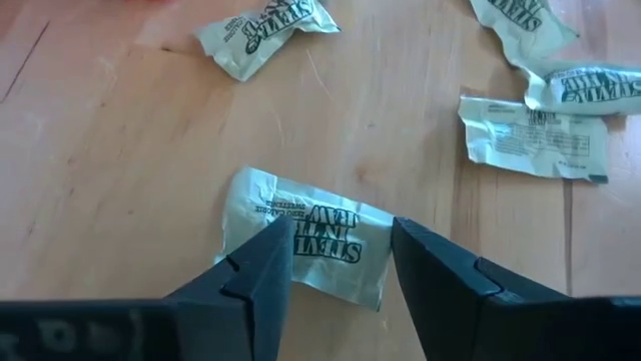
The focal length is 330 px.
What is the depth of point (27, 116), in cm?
11.5
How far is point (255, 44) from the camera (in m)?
0.12
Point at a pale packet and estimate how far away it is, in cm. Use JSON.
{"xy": [344, 229], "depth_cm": 10.9}
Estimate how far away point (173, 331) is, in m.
0.03
